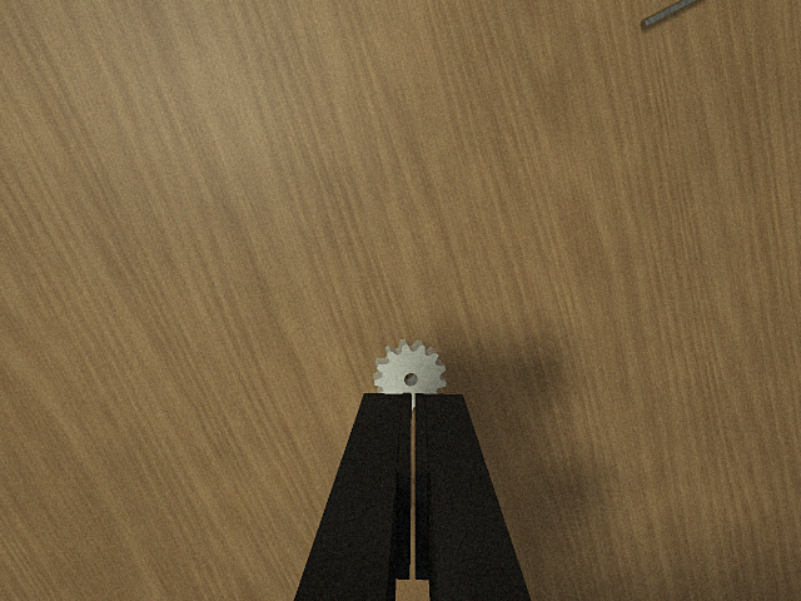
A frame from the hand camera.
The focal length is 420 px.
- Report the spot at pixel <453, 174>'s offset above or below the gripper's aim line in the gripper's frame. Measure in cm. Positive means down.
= -8.2
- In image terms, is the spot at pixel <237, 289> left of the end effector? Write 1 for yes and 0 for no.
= 1
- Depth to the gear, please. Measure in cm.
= 19.6
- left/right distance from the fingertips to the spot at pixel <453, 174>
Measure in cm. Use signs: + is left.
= -1.8
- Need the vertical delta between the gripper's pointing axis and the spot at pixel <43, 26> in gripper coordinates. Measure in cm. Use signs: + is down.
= -13.4
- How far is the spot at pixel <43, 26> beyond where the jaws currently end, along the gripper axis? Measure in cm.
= 6.0
